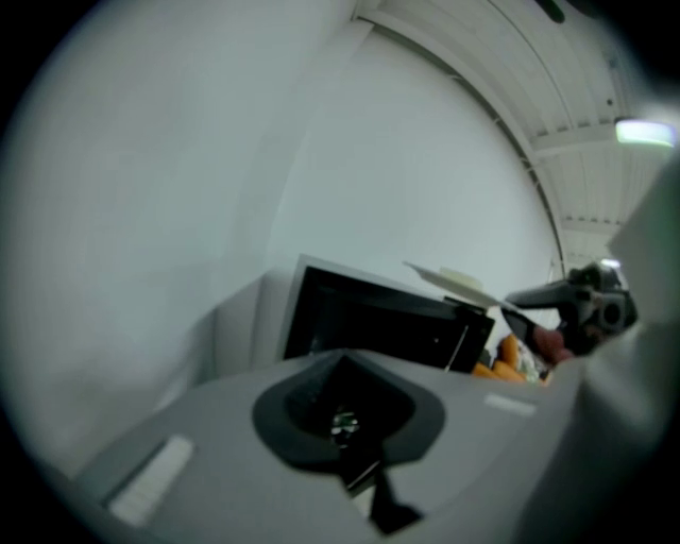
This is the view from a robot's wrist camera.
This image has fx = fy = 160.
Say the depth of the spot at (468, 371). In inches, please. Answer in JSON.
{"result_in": 10.4}

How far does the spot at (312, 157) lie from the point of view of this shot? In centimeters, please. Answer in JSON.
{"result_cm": 53.3}

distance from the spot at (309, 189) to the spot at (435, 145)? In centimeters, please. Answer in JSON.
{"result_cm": 74.6}

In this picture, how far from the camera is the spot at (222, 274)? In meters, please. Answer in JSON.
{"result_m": 0.492}

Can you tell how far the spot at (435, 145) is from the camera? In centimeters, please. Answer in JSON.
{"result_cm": 66.3}

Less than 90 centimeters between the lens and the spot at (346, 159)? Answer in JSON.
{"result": true}

